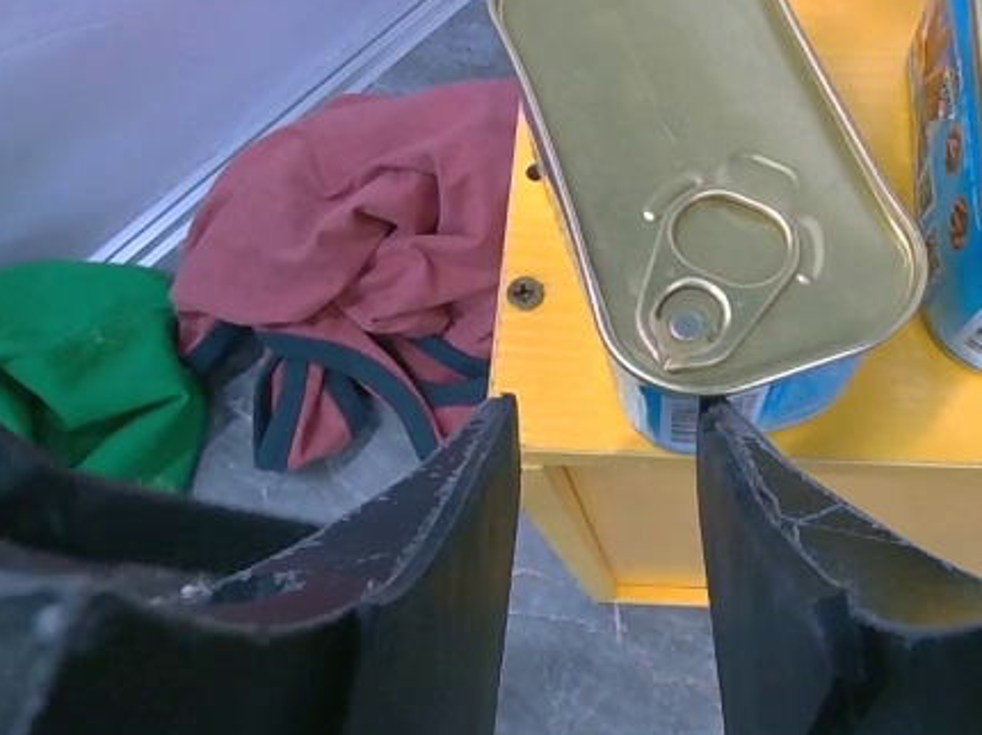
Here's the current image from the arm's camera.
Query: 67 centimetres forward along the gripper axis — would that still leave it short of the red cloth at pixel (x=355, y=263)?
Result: no
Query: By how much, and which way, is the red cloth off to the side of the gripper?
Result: 14.9 centimetres to the left
